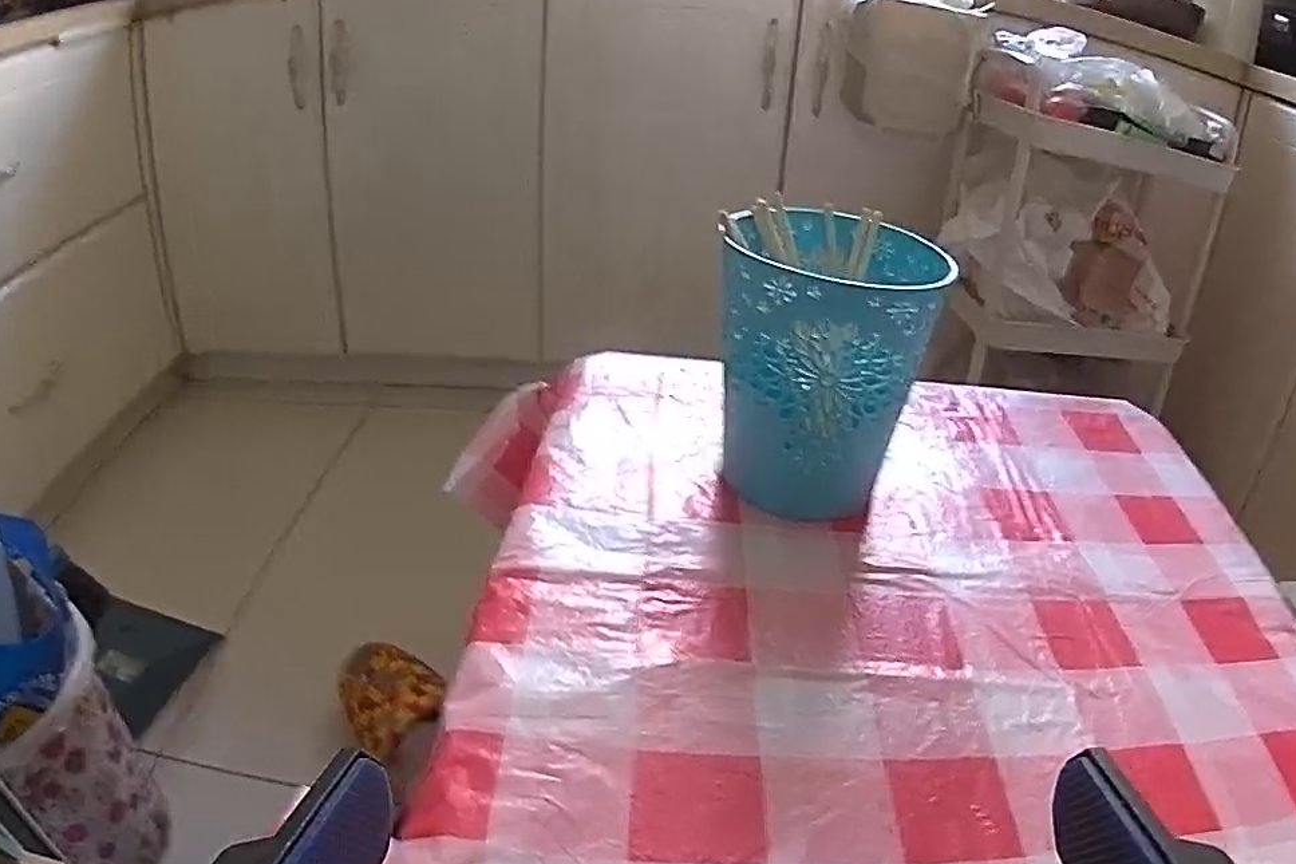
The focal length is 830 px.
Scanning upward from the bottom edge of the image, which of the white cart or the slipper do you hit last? the white cart
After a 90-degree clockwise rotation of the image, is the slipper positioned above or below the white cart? above
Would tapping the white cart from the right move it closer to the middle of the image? yes
